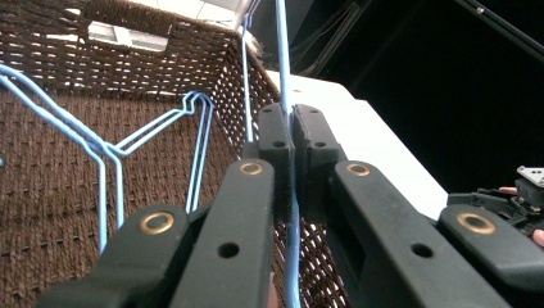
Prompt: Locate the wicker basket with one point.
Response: (x=95, y=128)

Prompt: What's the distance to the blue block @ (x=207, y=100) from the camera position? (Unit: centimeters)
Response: I can't tell, because I don't see any blue block.

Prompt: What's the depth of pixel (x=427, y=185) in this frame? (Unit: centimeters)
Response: Maybe 64 cm.

